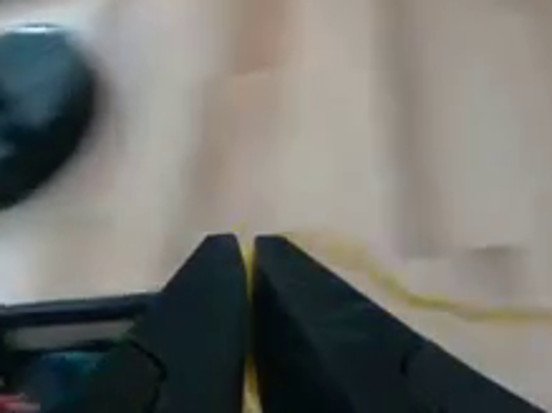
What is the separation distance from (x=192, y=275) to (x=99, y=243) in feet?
1.00

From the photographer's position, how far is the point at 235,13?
457 mm

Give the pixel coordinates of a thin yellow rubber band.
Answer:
[467,308]

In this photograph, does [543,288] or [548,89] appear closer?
[543,288]

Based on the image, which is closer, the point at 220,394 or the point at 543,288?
the point at 220,394

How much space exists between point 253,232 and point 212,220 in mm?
23

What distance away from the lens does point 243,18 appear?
0.45 m

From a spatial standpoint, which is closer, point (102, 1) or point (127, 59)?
point (127, 59)

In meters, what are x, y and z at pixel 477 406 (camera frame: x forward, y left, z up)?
(0.066, -0.015, -0.015)

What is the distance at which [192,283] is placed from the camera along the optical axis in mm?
90

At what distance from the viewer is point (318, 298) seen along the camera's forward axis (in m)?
0.09

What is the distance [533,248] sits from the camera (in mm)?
312

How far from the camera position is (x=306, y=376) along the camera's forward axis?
79mm

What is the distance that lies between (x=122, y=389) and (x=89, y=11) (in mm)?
481

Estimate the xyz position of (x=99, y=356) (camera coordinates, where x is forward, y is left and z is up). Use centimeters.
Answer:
(28.1, 6.1, -5.1)

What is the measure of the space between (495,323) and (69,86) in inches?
9.79

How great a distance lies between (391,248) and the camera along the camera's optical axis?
0.33 m

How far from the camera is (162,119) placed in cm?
42.5
